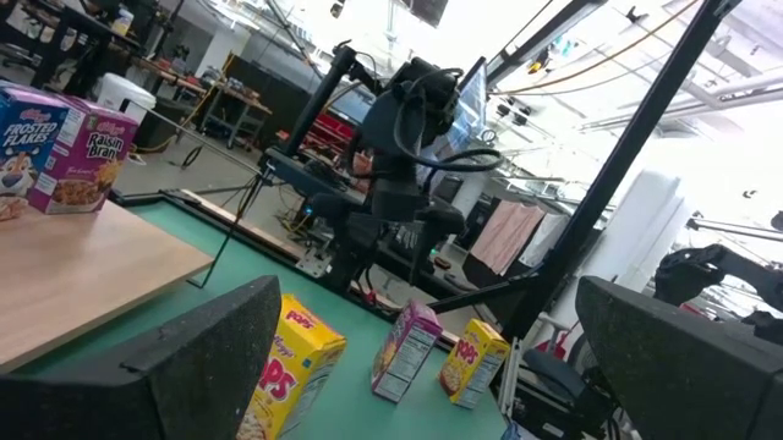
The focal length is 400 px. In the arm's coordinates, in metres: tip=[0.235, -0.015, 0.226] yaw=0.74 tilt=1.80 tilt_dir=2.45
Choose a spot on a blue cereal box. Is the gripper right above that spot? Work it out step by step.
Blue cereal box: pixel (33, 111)
Where the gripper would land: below the picture
Error right in the picture: about -0.336 m
Error up in the picture: about 0.245 m
Picture right, in the arm's axes = (cos(yaw), sin(yaw)) = (cos(0.74), sin(0.74)) = (0.738, 0.674)
Picture up, in the arm's axes = (-sin(yaw), cos(yaw)) = (-0.674, 0.738)
Move = error right * picture right + error up * picture up = -0.336 * (0.738, 0.674) + 0.245 * (-0.674, 0.738) = (-0.413, -0.046) m
New position = tip + move = (0.235, -0.015) + (-0.413, -0.046) = (-0.178, -0.061) m
Distance to move = sqrt((-0.413)^2 + (-0.046)^2) = 0.416 m
Lined up (within 0.02 m)? 0.416 >= 0.02, so no
